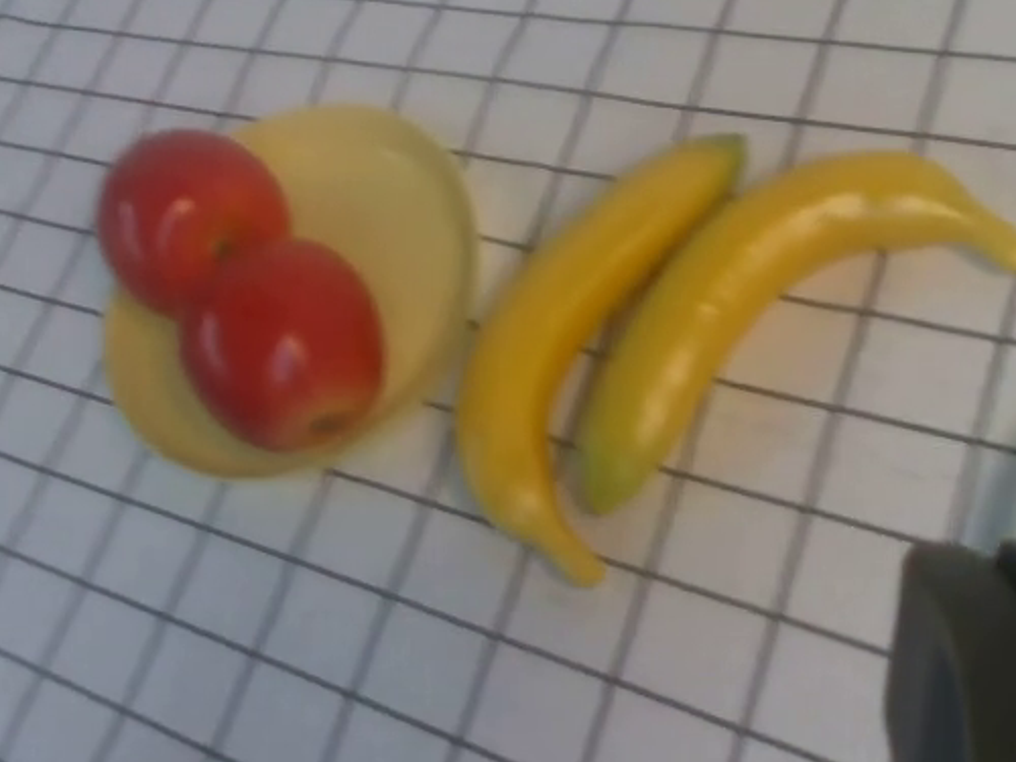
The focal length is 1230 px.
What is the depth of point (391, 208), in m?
0.562
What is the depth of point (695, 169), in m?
0.467
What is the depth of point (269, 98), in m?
0.634
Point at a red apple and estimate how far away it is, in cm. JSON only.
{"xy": [281, 338], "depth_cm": 47.2}
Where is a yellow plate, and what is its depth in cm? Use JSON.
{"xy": [372, 189], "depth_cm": 57.1}
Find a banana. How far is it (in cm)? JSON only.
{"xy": [572, 283], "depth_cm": 45.9}
